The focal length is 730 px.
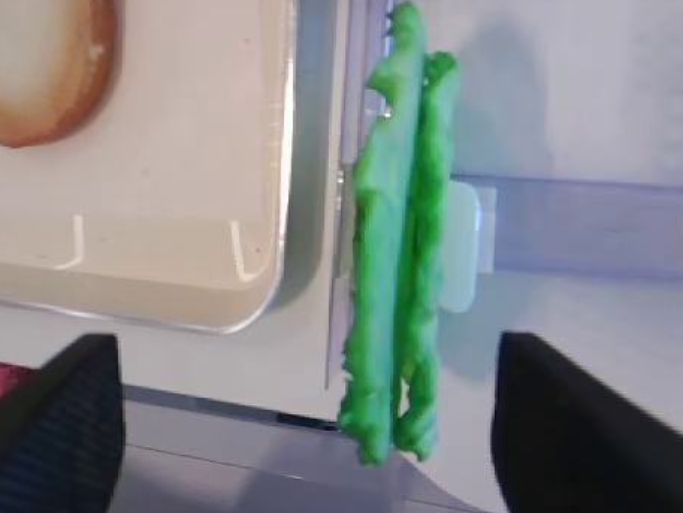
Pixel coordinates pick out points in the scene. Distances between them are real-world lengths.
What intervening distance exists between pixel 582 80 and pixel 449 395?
12.4 centimetres

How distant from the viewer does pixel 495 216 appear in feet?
0.866

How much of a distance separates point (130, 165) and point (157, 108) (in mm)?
27

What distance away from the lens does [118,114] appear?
29.6 cm

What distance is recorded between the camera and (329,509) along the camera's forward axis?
0.575m

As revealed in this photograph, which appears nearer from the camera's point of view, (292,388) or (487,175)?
(487,175)

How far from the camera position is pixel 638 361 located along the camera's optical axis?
0.263 meters

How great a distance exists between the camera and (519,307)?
0.269 meters

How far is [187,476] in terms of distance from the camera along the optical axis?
0.601 meters

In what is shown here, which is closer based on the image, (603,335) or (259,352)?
(603,335)

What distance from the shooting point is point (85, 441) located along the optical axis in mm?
104

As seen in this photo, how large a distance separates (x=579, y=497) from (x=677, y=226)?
18.4 centimetres

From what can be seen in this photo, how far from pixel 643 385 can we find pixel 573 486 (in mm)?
187

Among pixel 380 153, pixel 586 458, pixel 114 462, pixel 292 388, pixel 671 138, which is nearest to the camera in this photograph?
pixel 586 458

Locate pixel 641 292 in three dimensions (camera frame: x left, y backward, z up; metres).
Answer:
(-0.103, -0.258, -0.012)

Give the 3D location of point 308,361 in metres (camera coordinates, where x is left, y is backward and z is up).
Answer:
(0.013, -0.295, -0.042)

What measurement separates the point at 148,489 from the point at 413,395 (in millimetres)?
494

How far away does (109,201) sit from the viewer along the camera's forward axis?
0.303 metres

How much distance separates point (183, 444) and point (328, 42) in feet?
1.374

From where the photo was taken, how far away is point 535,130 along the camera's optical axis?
257 mm

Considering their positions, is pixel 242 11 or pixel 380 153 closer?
pixel 380 153

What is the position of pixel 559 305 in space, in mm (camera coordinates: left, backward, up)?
(-78, -266, -17)

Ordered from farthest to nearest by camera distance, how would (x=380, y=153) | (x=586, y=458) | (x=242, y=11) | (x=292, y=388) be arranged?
(x=292, y=388) → (x=242, y=11) → (x=380, y=153) → (x=586, y=458)
